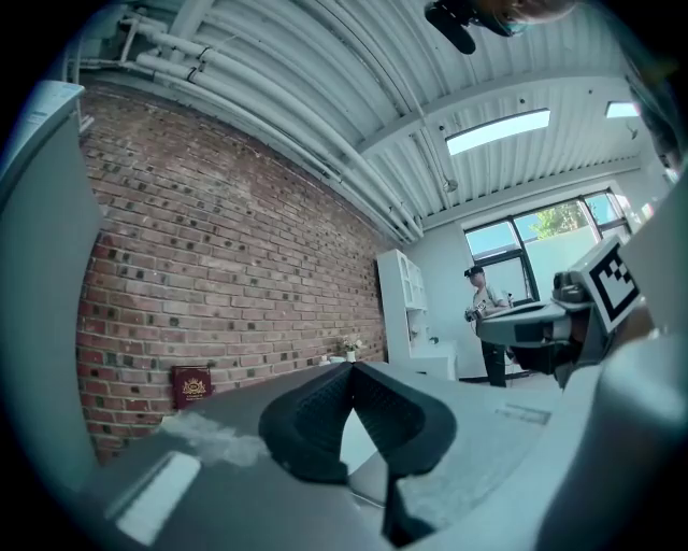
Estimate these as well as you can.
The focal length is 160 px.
| camera depth of the point at column 449, row 243 | 2.41 metres. |
| the point at column 237, row 170 distance to camera | 0.82 metres. |
| sensor-to-point at column 310, row 177 distance | 1.38 metres. |
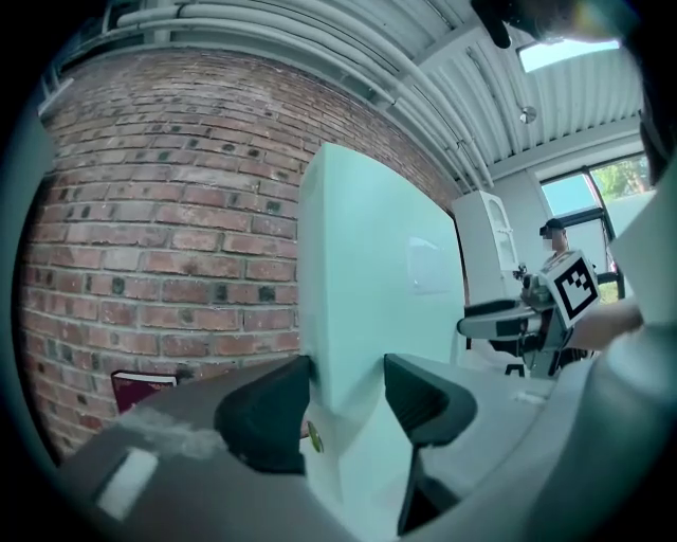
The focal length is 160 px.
| camera depth of the point at column 256, row 200 | 0.37 metres. |
| the point at column 239, row 247 distance to camera | 0.33 metres. |
| sensor-to-pale green panel at column 370, row 275 distance | 0.10 metres. |
